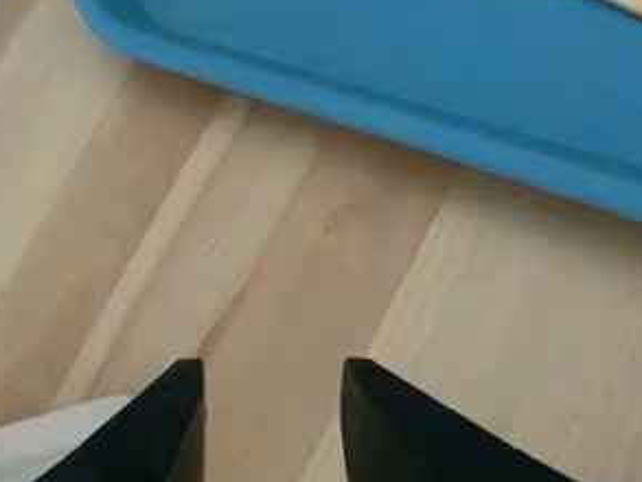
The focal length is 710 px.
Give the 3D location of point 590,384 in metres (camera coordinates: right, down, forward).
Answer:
(0.075, 0.041, 0.213)

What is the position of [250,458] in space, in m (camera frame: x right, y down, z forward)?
(-0.023, 0.070, 0.226)

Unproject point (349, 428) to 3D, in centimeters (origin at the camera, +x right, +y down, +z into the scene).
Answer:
(0.4, 2.6, 10.0)

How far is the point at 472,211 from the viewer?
238 mm

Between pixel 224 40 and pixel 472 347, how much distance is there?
0.506ft

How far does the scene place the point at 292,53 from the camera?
27.6 centimetres

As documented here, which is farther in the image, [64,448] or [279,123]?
[279,123]

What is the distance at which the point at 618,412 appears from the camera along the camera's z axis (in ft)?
0.686

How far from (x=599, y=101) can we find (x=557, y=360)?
0.278 feet

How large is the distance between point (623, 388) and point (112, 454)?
17.6 centimetres

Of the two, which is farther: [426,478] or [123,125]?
[123,125]

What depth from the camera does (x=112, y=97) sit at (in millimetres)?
287

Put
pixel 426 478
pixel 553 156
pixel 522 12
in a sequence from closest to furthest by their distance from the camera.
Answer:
pixel 426 478 < pixel 553 156 < pixel 522 12

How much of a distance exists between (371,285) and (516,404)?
0.056 m

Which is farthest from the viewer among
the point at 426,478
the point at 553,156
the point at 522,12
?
the point at 522,12

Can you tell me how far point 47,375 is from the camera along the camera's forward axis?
25.2 centimetres

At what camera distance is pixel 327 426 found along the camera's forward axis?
0.225 meters

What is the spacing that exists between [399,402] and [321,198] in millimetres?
165

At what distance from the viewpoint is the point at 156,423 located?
79mm

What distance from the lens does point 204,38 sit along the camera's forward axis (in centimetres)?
28.9

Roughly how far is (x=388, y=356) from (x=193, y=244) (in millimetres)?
81

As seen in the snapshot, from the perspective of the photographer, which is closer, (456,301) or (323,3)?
(456,301)

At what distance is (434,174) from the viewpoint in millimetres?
245
